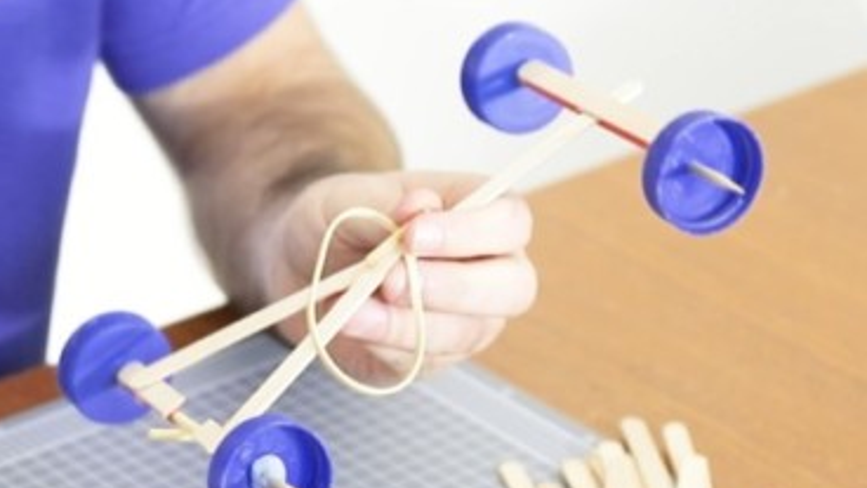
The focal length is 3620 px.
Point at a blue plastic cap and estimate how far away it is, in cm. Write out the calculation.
Position in the image: (693, 187)
Edges: (663, 218), (743, 123)
Span in pixels = √((743 - 663)² + (218 - 123)²) = 124 px
True span ≈ 4.3 cm
Distance from the camera = focal length · true span / span in pixels = 3620 · 4.3 / 124 = 125.5 cm
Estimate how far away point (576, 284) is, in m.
1.55
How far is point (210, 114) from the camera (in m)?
1.64
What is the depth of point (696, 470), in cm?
140.0
